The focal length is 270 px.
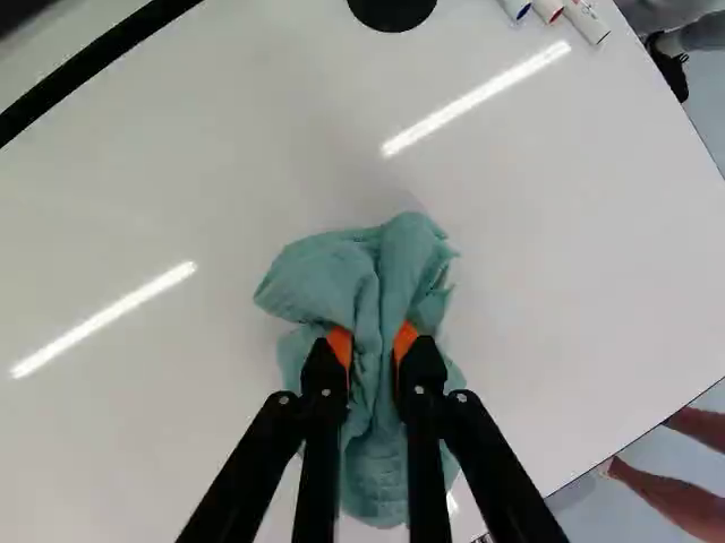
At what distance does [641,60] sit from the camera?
256 mm

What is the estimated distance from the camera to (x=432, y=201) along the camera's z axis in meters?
0.263

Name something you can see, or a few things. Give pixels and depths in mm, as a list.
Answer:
- white table [544,250]: 262 mm
- towel [368,284]: 131 mm

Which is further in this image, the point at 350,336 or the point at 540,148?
the point at 540,148

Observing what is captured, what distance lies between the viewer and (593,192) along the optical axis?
0.855ft

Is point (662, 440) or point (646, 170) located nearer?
point (646, 170)

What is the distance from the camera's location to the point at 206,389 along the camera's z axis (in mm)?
266

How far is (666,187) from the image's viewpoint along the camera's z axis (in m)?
0.259

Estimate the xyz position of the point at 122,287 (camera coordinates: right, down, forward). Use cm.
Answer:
(-24.8, 0.5, 26.5)

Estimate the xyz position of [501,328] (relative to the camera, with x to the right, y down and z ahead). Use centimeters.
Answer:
(12.5, 4.5, 26.4)

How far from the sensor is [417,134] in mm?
262

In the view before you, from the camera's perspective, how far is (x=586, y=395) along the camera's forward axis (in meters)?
0.263

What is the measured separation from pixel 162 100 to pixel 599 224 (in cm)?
44.8

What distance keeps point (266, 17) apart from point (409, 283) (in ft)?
1.037

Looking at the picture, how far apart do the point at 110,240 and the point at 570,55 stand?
1.607 feet

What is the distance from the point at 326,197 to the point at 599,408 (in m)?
0.340

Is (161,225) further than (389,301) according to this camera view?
Yes

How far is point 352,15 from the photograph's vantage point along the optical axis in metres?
0.260
